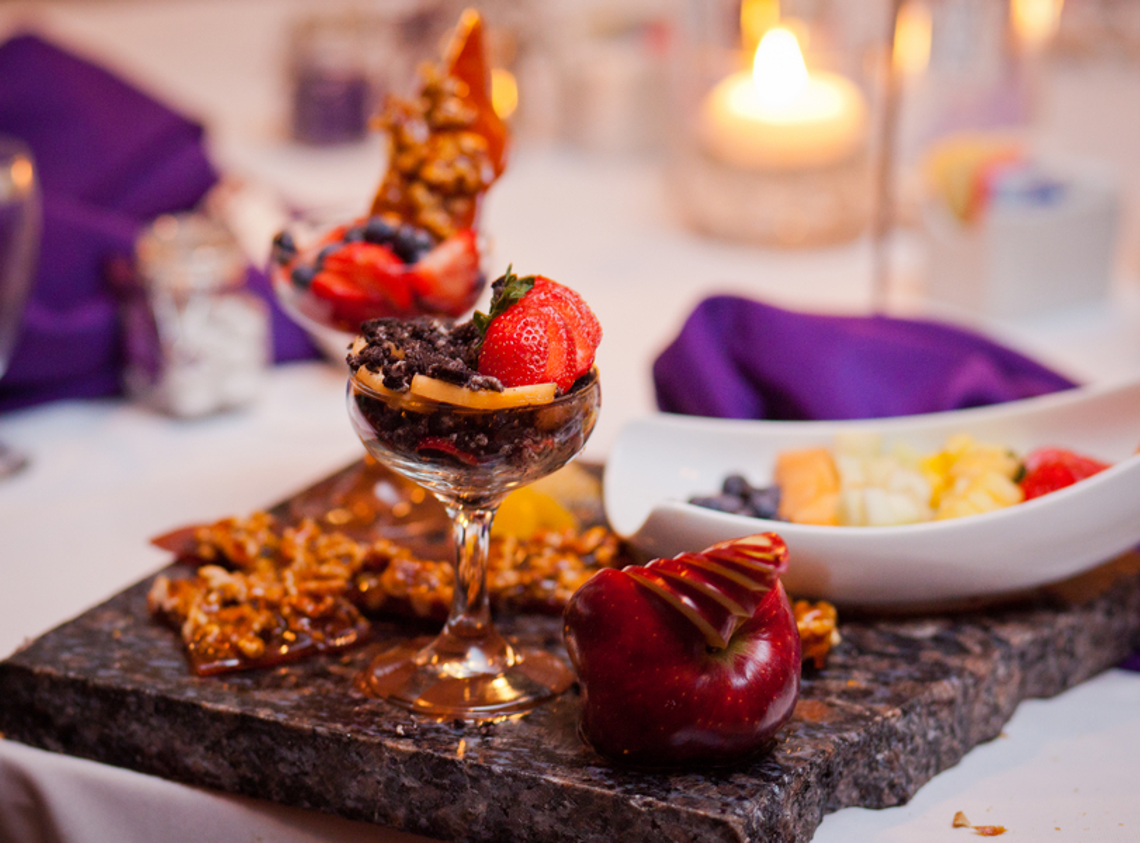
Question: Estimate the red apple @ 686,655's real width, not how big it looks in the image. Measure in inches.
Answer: 3.0 inches

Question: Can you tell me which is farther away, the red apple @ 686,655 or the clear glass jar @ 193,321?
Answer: the clear glass jar

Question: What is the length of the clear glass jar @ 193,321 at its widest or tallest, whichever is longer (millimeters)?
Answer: 100 millimeters

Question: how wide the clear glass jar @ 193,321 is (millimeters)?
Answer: 72 millimeters

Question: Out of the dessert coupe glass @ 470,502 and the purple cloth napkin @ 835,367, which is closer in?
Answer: the dessert coupe glass

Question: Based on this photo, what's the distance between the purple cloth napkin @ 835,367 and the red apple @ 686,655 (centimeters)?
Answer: 26.7 centimeters

